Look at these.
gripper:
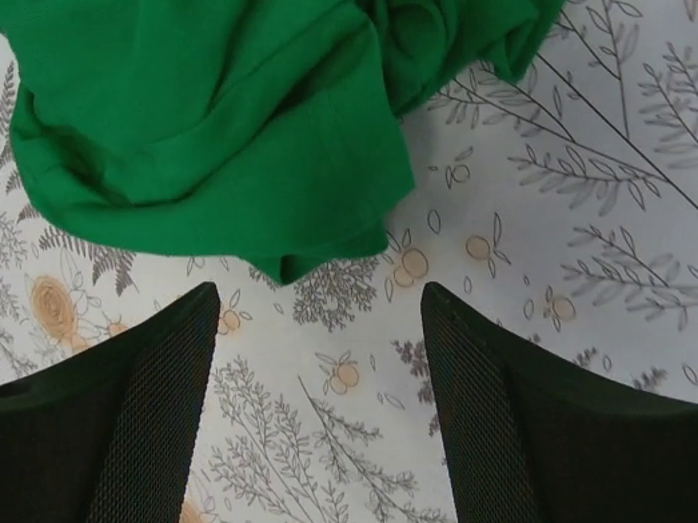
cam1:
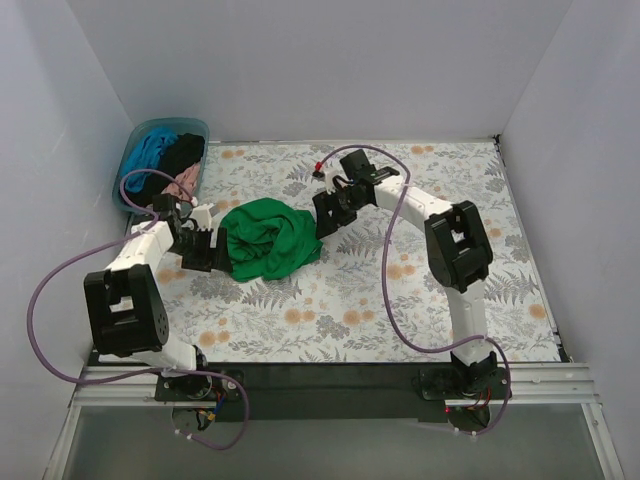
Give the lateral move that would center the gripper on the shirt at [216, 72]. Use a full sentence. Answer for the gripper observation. Laterally, the shirt at [216, 72] lies away from the gripper tips by 27 millimetres to the left.
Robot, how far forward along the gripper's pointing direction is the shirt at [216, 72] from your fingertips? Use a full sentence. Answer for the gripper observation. The axial distance from the jaws to the shirt at [216, 72] is 37 millimetres.
